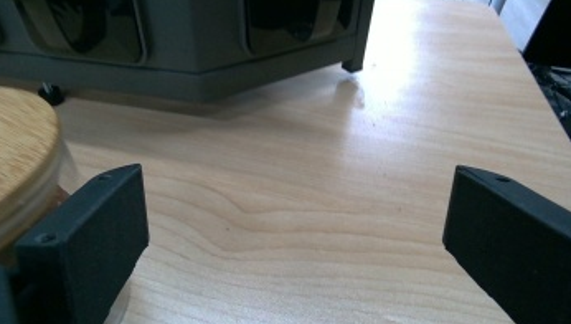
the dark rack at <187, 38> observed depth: 19.8cm
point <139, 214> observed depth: 9.3cm
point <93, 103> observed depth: 26.0cm
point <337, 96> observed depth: 27.7cm
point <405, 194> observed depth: 20.6cm
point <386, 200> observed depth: 20.1cm
